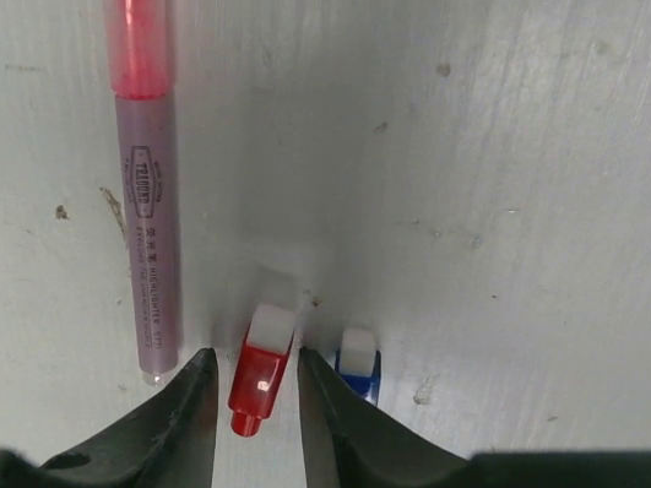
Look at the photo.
If the blue cap located at 358,361 and the pink highlighter located at 147,206 swapped places, which one would move leftward in the picture, the pink highlighter located at 147,206 or the blue cap located at 358,361? Format: JSON
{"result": "the blue cap"}
From the camera's view, which side of the pink highlighter located at 147,206 faces away from the blue cap located at 358,361, right or left, so a sideways reach there won't hit the blue cap located at 358,361? Format: JSON
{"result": "left"}
Zoomed in at the top of this image and scrolling down, which of the blue cap located at 358,361 or the pink highlighter located at 147,206 comes into view first? Format: JSON
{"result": "the pink highlighter"}
